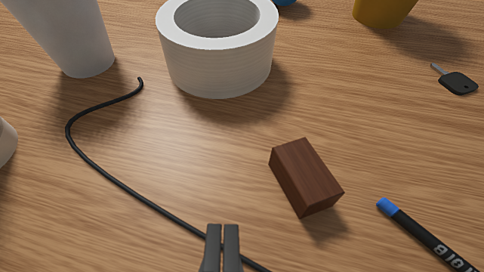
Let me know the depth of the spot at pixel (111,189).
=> I'd say 17.1 cm.
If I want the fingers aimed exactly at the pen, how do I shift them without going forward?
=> Shift it 12.9 cm to the right and 2.3 cm down.
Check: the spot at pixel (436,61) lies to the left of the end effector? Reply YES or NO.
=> NO.
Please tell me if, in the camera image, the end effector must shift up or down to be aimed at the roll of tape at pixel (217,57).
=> Shift up.
